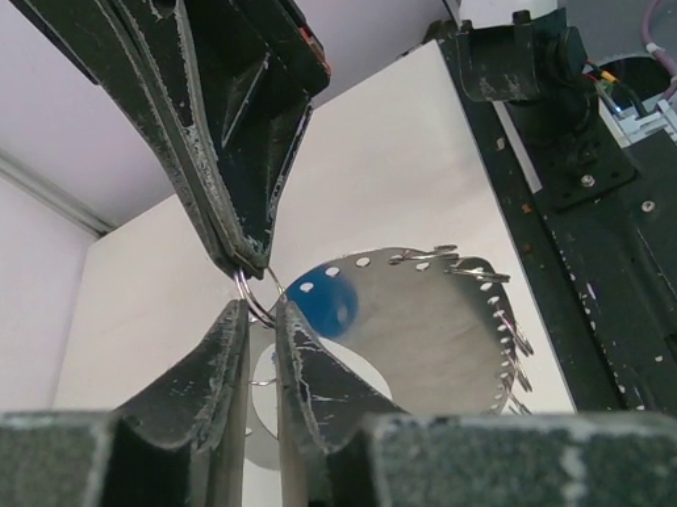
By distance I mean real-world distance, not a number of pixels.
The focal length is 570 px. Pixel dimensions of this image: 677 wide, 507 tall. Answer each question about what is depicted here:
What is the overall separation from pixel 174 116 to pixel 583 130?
1.590 ft

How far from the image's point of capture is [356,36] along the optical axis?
0.822 meters

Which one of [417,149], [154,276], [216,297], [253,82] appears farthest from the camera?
[154,276]

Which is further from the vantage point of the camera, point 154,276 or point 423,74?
point 154,276

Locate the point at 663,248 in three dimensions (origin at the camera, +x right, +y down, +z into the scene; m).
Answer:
(0.250, -0.004, 0.473)

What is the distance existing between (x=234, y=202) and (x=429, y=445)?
127mm

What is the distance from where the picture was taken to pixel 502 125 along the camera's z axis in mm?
629

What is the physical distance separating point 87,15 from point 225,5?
44 millimetres

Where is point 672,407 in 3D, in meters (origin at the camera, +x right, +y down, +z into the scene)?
(0.226, 0.106, 0.419)

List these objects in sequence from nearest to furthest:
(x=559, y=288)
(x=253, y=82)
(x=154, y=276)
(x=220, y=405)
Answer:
1. (x=220, y=405)
2. (x=253, y=82)
3. (x=559, y=288)
4. (x=154, y=276)

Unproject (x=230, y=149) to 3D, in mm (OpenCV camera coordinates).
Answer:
(-33, -31, 166)

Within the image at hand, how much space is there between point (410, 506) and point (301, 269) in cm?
65.5

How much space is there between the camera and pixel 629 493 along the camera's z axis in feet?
0.112

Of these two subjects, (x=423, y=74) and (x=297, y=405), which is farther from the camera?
(x=423, y=74)

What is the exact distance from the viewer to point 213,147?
15.6 centimetres

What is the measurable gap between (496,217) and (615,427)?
1.840 ft

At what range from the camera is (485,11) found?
0.470m

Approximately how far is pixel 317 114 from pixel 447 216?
0.309 metres

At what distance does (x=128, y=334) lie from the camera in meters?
0.811

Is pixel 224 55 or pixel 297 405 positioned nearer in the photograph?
pixel 297 405

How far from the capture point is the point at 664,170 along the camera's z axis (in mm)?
502

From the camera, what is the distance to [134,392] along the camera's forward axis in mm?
735

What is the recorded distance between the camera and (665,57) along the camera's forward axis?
0.550m
